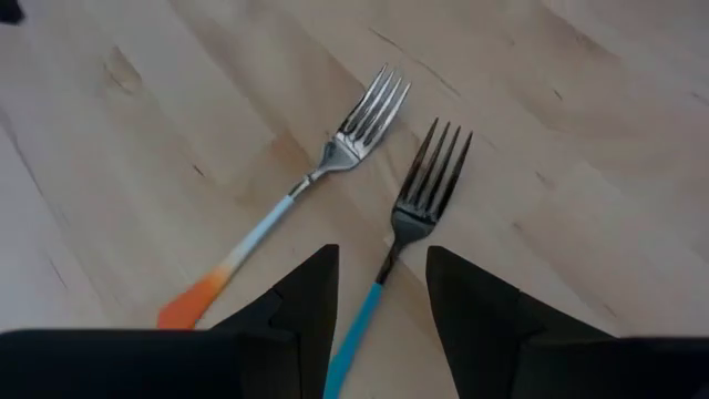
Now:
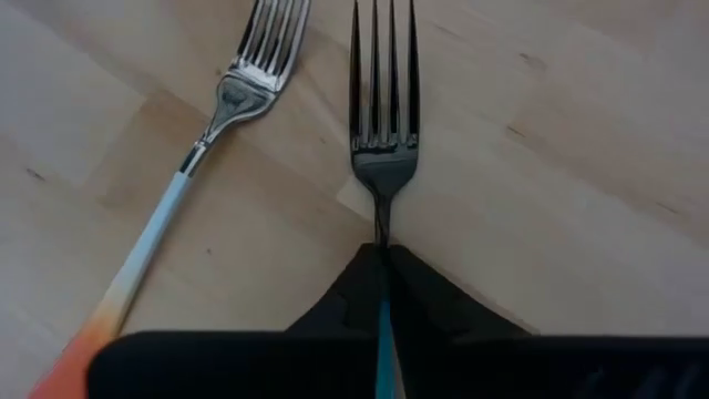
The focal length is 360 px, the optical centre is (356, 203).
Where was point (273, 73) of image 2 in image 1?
[363, 143]
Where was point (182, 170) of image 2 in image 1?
[290, 194]
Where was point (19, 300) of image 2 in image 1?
[171, 247]
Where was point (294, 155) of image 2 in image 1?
[363, 202]
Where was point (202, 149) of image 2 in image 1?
[306, 182]
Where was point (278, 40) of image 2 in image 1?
[373, 121]
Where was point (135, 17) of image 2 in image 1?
[282, 80]
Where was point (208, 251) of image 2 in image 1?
[292, 249]
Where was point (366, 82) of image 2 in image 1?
[424, 165]
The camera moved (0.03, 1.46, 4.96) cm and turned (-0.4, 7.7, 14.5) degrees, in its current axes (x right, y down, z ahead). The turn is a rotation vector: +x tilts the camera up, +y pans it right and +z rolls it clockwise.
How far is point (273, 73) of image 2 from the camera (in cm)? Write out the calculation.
In image 1: (363, 143)
Lens distortion: small
Corrected for the turn = (363, 143) rotated by (0.4, -7.7, -14.5) degrees = (299, 146)
Shift in y = 146 - 73 = 73 px
Pixels from centre = 146 - 203 = -57 px
Depth = (focal length × move down - pixels from centre × move ahead) / shift = (360 × 1.46 - (-57) × 4.96) / 73 = (525.6 - (-282.72)) / 73 = 808.32 / 73 = 11.1 cm
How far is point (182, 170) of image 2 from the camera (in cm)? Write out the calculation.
In image 1: (290, 194)
Lens distortion: small
Corrected for the turn = (290, 194) rotated by (0.4, -7.7, -14.5) degrees = (238, 215)
Shift in x = 238 - 182 = 56 px
Pixels from centre = 238 - 356 = -118 px
Depth = (focal length × move right - pixels from centre × move ahead) / shift = (360 × 0.03 - (-118) × 4.96) / 56 = (10.8 - (-585.28)) / 56 = 596.08 / 56 = 10.6 cm
